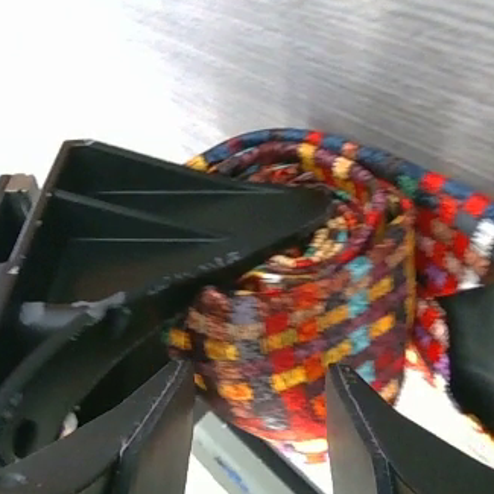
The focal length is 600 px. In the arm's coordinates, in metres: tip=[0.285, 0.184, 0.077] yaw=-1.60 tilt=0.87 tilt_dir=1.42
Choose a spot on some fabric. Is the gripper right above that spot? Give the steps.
Fabric: pixel (412, 237)
Spot straight below the gripper: (407, 271)
Offset right in the image ≈ 0.002 m
Offset up in the image ≈ 0.015 m
Image right, in the arm's axes = (cos(yaw), sin(yaw)) = (cos(-1.60), sin(-1.60)) = (-0.029, -1.000)
Image up, in the arm's axes = (-sin(yaw), cos(yaw)) = (1.000, -0.029)
Move = offset right * image right + offset up * image up = 0.002 * (-0.029, -1.000) + 0.015 * (1.000, -0.029) = (0.015, -0.002) m
New position = tip + move = (0.285, 0.184) + (0.015, -0.002) = (0.300, 0.182) m
Length of the move = sqrt(0.015^2 + (-0.002)^2) = 0.015 m
Lined up (within 0.02 m)? 0.015 < 0.02, so yes
